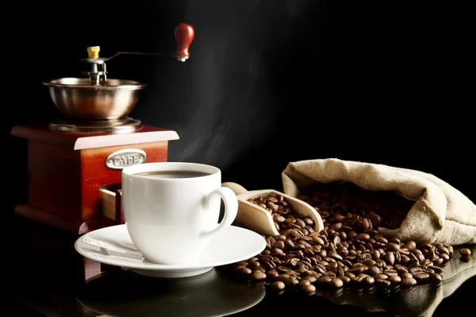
- Say the depth of the wooden scoop near (263, 215).
[1] 0.22 m [2] 1.86 m [3] 0.91 m [4] 0.45 m
- [3]
- Which is nearer in depth, the metal nameplate near (125, 158) or the white saucer near (135, 261)?
[1] the white saucer [2] the metal nameplate
- [1]
- Range to the coffee grinder near (90, 144)?
[1] 0.47 m [2] 0.24 m [3] 0.92 m
- [3]
- farther from camera: point (409, 20) or point (194, 222)?
[1] point (409, 20) [2] point (194, 222)
- [1]
